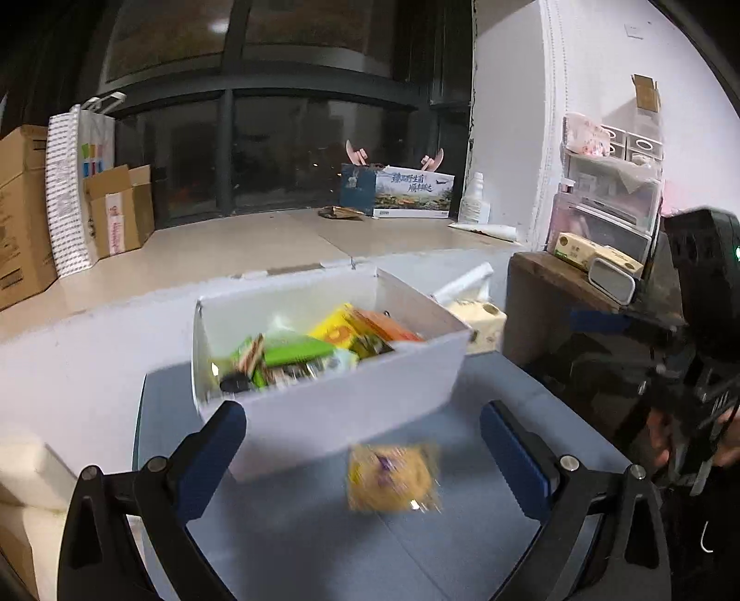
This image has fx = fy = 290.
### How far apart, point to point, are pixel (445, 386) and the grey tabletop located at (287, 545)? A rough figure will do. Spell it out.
Two hundred fifty-four millimetres.

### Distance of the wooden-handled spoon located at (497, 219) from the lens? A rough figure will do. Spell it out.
Not found.

